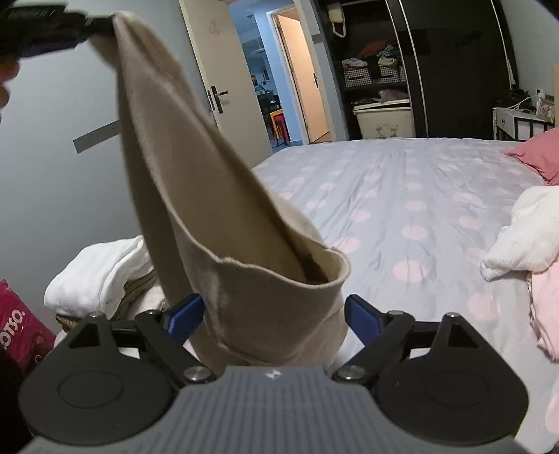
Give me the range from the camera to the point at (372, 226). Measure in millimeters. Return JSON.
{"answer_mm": 624}
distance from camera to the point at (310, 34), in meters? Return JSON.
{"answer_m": 1.786}
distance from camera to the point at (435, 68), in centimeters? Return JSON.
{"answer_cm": 149.1}
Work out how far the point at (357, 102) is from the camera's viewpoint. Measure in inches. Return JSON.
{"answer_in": 85.9}
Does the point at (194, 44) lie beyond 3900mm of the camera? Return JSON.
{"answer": false}
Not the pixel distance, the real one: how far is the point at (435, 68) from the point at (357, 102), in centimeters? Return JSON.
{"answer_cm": 86.4}
